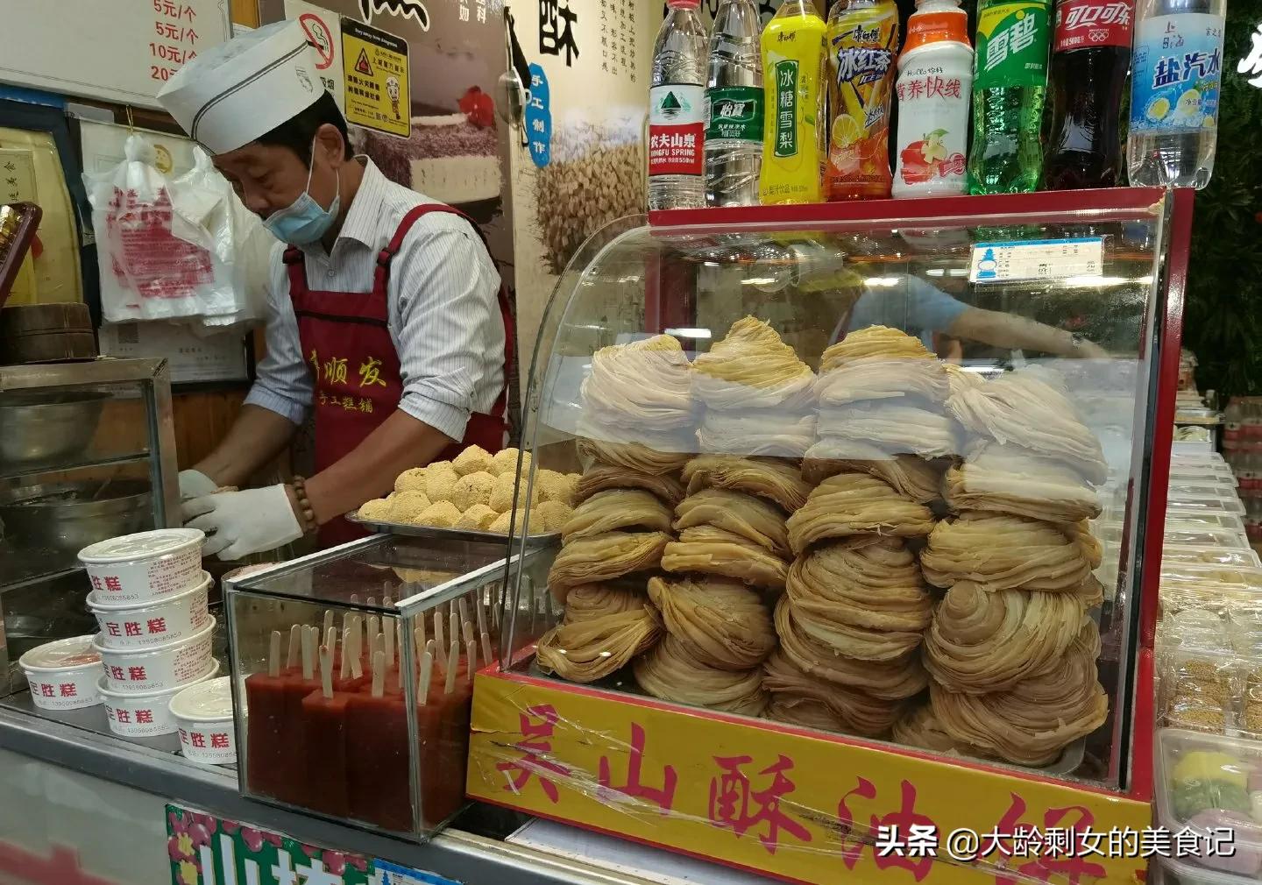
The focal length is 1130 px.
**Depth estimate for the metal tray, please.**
1.242 metres

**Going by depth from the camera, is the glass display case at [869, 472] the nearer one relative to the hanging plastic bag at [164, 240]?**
yes

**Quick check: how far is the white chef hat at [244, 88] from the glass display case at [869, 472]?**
1.384 metres

